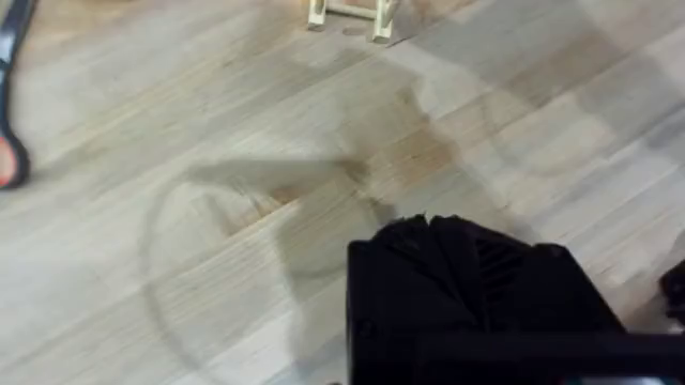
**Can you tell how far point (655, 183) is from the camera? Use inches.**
18 inches

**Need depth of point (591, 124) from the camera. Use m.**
0.44 meters

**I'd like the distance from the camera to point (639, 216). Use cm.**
45 centimeters

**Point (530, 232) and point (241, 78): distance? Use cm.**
34 centimeters

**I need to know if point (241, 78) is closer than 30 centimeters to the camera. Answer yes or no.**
no

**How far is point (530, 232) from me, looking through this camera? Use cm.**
43 centimeters

